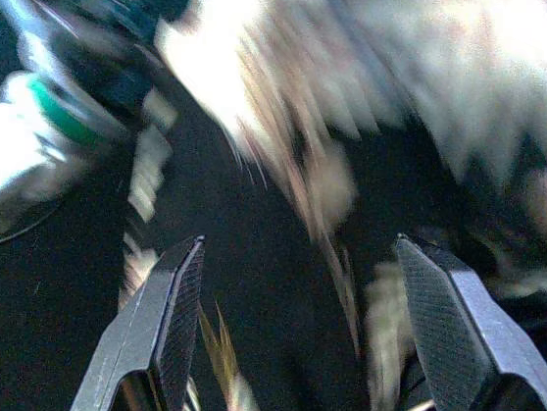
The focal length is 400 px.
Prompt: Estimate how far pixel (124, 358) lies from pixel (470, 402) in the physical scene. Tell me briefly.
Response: They're about 6.2 cm apart.

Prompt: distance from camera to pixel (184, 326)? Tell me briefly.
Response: I'd say 8.7 cm.

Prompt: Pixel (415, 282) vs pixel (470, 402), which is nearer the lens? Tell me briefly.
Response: Pixel (470, 402) is closer to the camera.

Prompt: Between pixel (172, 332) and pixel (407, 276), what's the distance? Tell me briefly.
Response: About 6.7 cm apart.

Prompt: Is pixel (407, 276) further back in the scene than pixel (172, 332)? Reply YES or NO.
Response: YES

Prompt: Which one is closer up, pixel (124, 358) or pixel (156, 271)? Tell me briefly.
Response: It looks like pixel (124, 358) is nearer.

